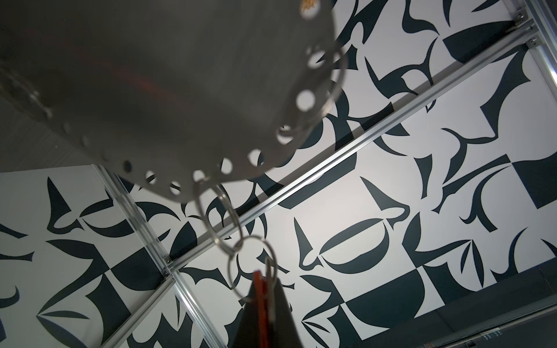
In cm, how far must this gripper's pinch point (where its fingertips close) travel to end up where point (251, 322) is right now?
2.8

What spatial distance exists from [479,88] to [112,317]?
3.662 ft

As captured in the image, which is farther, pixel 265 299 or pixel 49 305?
pixel 49 305

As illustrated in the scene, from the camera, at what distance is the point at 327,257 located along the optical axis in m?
0.636

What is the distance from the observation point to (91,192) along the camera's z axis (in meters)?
0.639

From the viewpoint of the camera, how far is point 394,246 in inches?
23.45

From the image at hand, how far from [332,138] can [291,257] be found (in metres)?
0.388

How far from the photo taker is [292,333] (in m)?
0.061

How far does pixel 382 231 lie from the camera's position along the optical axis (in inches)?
23.45

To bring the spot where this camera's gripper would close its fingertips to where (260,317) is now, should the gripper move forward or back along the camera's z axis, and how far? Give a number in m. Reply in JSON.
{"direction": "back", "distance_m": 0.026}

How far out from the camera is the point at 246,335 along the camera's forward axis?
62mm

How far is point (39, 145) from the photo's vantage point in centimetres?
42.5

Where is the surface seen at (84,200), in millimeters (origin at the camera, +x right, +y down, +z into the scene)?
(-565, 71, 608)

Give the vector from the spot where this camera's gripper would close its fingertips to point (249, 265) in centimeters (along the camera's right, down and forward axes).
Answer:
(-5.8, 24.4, 58.8)

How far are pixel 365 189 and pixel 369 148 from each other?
11.5cm

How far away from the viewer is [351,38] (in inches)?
21.16

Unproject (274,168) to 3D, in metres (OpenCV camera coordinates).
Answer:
(0.025, -0.021, 0.626)

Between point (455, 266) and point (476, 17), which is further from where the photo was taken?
point (455, 266)

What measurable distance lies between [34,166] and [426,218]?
1045 millimetres

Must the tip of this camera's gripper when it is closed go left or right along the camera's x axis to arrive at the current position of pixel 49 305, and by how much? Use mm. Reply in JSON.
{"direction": "left", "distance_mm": 483}

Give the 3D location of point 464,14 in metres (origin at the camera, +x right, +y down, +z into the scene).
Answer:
(0.498, -0.378, 0.490)

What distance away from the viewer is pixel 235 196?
0.662m

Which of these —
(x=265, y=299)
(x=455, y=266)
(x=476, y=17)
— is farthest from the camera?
(x=455, y=266)

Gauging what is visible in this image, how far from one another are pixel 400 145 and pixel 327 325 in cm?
59.7

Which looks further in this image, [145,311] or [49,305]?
[145,311]

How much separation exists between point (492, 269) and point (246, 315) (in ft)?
2.763

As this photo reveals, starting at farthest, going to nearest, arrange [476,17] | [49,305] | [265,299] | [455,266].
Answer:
[455,266] → [476,17] → [49,305] → [265,299]
